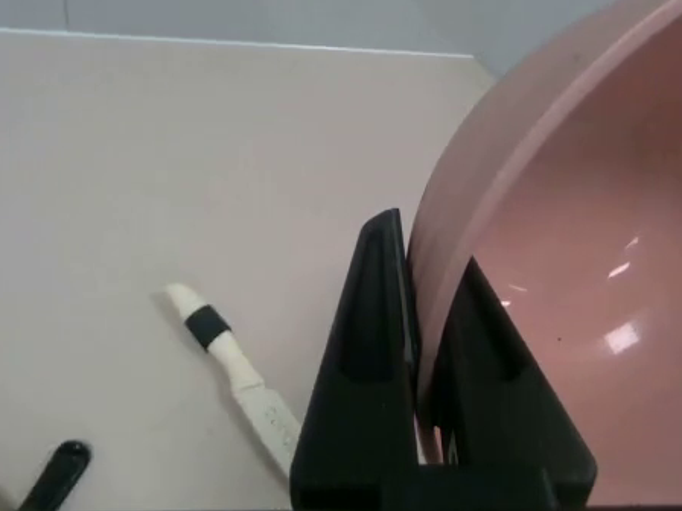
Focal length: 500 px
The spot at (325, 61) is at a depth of 72 centimetres.
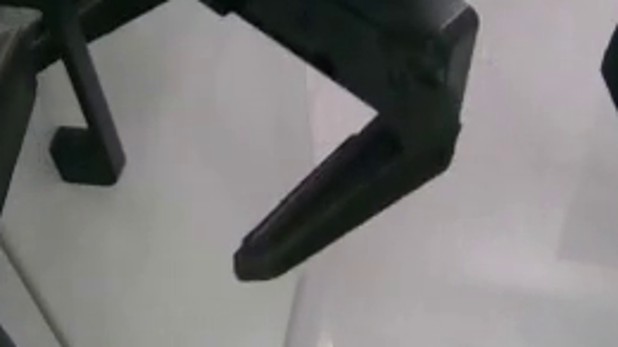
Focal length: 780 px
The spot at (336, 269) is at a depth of 87 centimetres.
